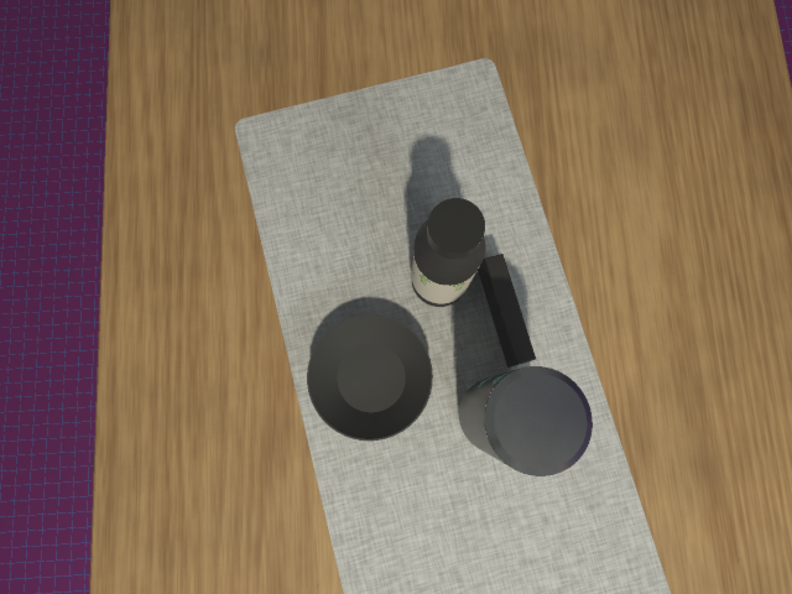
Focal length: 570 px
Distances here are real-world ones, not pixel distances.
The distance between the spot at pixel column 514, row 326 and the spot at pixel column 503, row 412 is 0.12 metres.
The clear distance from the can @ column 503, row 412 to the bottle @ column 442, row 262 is 0.06 metres.
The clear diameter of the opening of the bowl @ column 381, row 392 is 0.08 metres.
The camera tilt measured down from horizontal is 79°.
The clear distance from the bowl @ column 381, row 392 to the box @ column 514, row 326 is 0.05 metres.
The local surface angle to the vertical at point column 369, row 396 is 90°.
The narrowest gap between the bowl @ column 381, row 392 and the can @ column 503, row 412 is 0.02 metres.
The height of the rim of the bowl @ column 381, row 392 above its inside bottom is 0.02 metres.
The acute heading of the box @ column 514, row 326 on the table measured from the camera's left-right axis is 75°.
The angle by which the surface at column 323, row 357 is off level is 52°.
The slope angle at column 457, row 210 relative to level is 0°.
